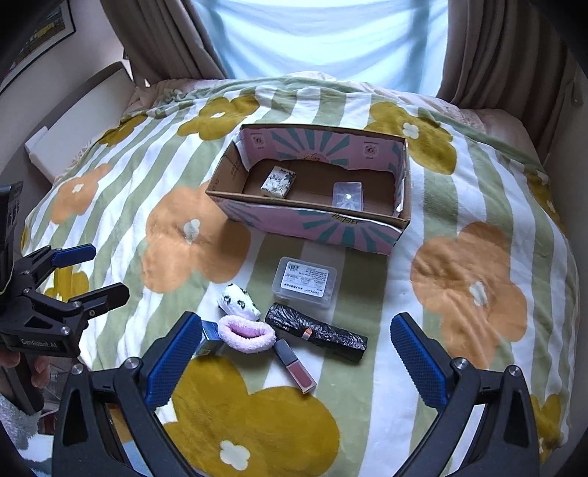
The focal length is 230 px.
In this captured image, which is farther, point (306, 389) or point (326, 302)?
point (326, 302)

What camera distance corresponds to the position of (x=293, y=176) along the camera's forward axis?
422 mm

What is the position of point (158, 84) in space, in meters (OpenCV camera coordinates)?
(-0.708, -0.872, 0.770)

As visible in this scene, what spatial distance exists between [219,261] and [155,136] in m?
0.592

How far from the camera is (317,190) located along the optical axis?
41.8 cm

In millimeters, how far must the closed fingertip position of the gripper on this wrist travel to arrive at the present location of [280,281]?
194

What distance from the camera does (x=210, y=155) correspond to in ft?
1.645

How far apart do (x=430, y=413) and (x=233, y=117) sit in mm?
795

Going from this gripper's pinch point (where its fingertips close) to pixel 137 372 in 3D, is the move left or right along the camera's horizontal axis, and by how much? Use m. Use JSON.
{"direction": "left", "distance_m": 0.061}

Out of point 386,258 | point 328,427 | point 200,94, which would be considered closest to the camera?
point 328,427

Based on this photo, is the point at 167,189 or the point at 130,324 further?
the point at 167,189

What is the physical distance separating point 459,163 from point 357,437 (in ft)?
1.808

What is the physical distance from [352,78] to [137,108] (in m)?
1.045

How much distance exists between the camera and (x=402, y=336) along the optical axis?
0.321 ft

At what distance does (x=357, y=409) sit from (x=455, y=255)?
0.300m

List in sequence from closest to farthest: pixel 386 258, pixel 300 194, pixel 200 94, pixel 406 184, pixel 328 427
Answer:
pixel 328 427 → pixel 406 184 → pixel 386 258 → pixel 300 194 → pixel 200 94

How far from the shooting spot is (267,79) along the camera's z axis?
2.046 ft

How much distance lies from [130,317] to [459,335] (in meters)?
0.557

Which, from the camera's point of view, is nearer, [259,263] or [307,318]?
[307,318]

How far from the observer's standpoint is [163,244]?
403 millimetres

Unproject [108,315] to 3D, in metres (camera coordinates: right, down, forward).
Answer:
(-0.367, 0.128, 0.318)

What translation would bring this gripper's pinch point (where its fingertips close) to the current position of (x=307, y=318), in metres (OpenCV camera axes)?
(0.018, 0.059, 0.176)

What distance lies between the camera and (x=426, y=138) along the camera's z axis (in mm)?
425

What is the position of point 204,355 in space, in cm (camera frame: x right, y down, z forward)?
(-13.0, 15.2, 28.2)

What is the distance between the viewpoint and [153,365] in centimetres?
6.7

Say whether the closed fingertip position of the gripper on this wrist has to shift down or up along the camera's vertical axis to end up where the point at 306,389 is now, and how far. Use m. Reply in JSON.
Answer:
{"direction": "down", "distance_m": 0.139}

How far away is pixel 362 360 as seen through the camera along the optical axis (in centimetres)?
27.7
